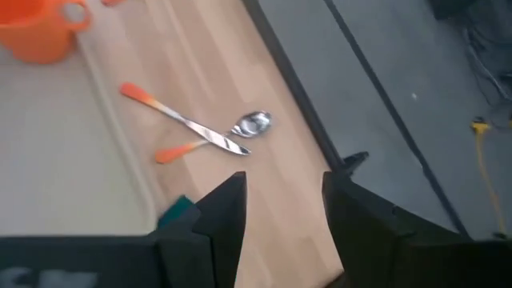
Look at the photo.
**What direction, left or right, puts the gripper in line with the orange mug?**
Left

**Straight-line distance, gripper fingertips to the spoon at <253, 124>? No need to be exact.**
0.36 metres

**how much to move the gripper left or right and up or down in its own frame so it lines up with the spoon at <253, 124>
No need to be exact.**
Left: 0.02 metres; down: 0.07 metres

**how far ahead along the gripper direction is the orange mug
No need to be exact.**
0.25 metres

